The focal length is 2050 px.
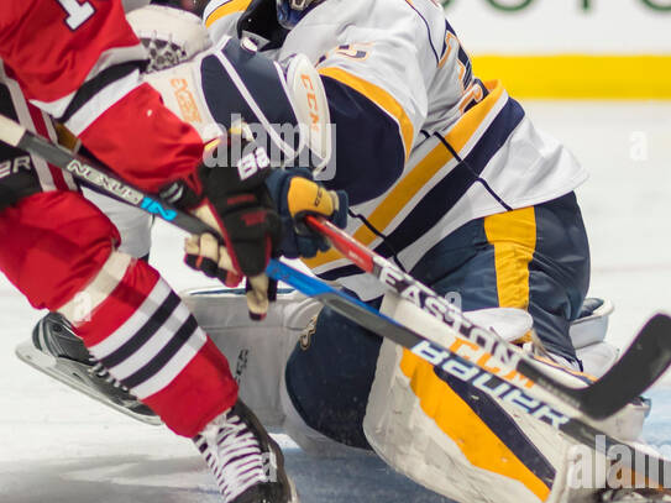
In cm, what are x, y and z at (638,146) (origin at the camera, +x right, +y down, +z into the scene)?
(108, -37, 733)

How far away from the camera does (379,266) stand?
2.66 meters

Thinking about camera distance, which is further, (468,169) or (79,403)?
(79,403)

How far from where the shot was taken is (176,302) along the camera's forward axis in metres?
2.64

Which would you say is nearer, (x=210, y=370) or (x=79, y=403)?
(x=210, y=370)

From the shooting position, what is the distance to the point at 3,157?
8.59 feet

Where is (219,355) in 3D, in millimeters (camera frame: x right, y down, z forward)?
(-153, 137, 2699)

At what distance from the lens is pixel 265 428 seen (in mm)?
2882

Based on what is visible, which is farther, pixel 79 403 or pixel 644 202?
pixel 644 202

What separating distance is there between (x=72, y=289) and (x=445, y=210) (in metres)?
0.64

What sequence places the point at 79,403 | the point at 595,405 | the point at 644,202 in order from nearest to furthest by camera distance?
the point at 595,405
the point at 79,403
the point at 644,202

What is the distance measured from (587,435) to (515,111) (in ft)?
2.24

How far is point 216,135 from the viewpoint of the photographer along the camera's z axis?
2.61 meters

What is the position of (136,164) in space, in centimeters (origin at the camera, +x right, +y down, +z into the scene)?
(-25, -11, 258)

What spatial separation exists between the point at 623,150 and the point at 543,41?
175 centimetres

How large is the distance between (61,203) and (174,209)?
5.7 inches

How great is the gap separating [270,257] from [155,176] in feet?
0.59

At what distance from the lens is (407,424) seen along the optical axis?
2.69m

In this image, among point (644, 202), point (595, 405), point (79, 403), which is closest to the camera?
point (595, 405)

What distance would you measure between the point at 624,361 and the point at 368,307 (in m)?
0.39

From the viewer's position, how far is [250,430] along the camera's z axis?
8.80ft

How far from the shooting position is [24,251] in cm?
259

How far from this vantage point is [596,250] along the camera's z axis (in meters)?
5.17
